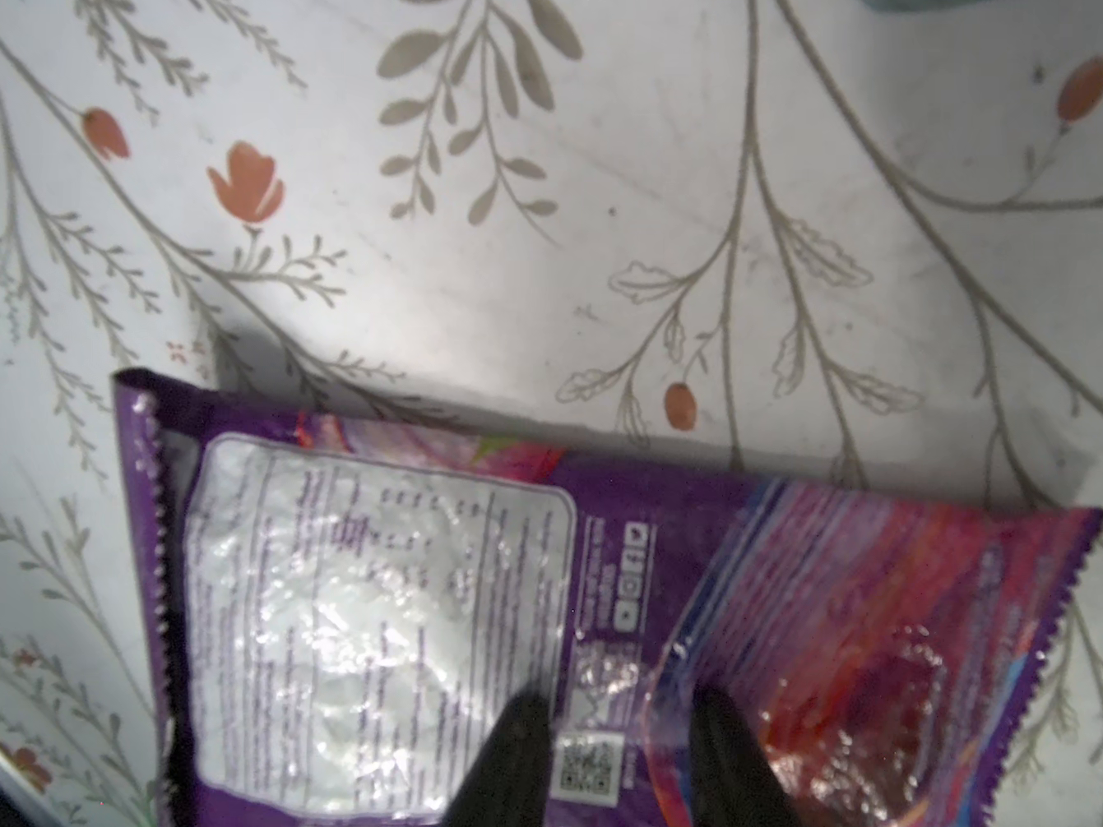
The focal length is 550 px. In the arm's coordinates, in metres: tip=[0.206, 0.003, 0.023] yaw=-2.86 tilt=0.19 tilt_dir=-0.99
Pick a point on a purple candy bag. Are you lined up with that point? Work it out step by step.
Purple candy bag: pixel (384, 574)
Where the gripper would land: (611, 722)
Error right in the picture ≈ -0.036 m
Error up in the picture ≈ 0.026 m
Picture right, in the arm's axes = (cos(yaw), sin(yaw)) = (cos(-2.86), sin(-2.86)) = (-0.961, -0.278)
Picture up, in the arm's axes = (-sin(yaw), cos(yaw)) = (0.278, -0.961)
Move = error right × picture right + error up × picture up = -0.036 × (-0.961, -0.278) + 0.026 × (0.278, -0.961) = (0.042, -0.015) m
Target = tip + move = (0.206, 0.003) + (0.042, -0.015) = (0.248, -0.012) m
Distance to move = √(0.042² + (-0.015)²) = 0.045 m
Lined up (within 0.02 m)? 0.045 ≥ 0.02, so no
